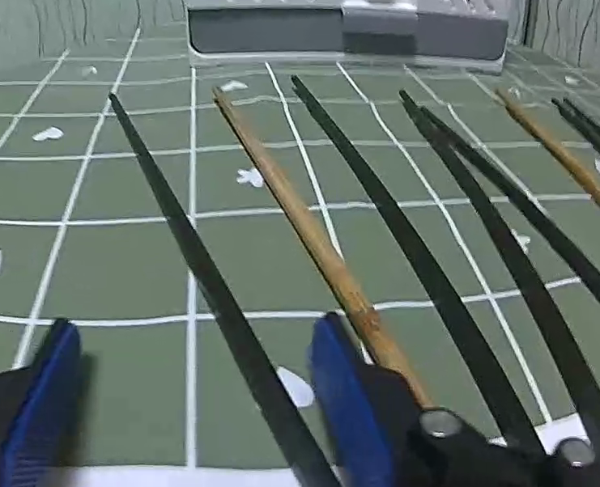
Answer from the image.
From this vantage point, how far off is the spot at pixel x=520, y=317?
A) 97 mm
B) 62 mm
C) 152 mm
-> C
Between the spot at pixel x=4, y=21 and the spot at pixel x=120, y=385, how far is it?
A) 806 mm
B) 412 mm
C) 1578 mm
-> A
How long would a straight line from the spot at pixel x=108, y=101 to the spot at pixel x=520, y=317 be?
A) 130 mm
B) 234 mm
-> B
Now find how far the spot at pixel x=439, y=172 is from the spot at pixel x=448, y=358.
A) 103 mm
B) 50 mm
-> A
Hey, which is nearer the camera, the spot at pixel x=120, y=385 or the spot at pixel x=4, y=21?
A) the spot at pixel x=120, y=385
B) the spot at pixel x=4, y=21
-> A
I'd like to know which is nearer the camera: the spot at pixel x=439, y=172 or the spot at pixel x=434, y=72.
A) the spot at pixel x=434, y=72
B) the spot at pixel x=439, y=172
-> B
